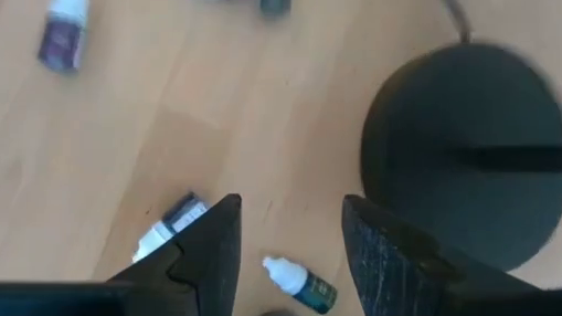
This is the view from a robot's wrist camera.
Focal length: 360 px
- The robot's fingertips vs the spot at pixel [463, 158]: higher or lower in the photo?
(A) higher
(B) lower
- B
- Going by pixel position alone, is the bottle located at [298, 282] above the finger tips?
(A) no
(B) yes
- A
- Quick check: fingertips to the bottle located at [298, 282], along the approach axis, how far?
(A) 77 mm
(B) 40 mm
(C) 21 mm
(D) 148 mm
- A
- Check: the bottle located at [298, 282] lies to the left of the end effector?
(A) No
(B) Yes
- A
